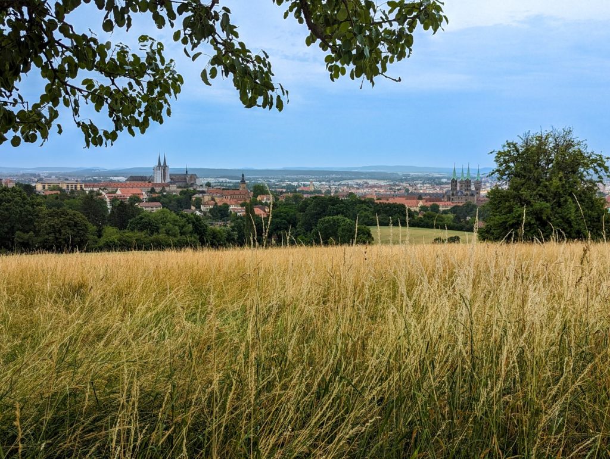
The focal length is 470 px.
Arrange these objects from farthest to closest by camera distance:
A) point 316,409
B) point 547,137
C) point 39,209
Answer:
point 39,209 → point 547,137 → point 316,409

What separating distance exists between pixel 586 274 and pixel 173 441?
2.84 m

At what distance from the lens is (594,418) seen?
2166 mm

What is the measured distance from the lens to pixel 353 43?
9.31 feet

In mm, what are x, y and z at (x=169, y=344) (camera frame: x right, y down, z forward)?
(-809, 690, 2779)

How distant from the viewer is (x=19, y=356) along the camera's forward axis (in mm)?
2781

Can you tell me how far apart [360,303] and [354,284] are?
2.02 ft

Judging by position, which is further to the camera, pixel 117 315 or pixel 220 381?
pixel 117 315

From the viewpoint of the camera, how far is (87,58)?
3.39 m

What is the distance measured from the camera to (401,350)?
2.40 meters

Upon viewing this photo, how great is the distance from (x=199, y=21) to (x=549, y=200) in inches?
1215

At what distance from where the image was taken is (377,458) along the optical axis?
188 cm

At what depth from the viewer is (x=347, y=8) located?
9.57 feet

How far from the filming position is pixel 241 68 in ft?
10.8

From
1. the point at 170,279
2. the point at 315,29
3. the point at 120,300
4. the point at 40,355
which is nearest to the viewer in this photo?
the point at 40,355

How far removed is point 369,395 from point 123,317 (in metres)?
2.80

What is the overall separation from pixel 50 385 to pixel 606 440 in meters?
2.55

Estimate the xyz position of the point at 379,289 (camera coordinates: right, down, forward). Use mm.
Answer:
(710, 576, 4453)

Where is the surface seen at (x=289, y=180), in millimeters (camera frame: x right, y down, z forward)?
(-2197, -7065, 67312)

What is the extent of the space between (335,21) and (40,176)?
7486 cm

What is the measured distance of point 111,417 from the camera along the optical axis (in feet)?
6.73

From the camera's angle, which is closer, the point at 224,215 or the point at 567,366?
the point at 567,366

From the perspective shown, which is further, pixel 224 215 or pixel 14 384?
pixel 224 215
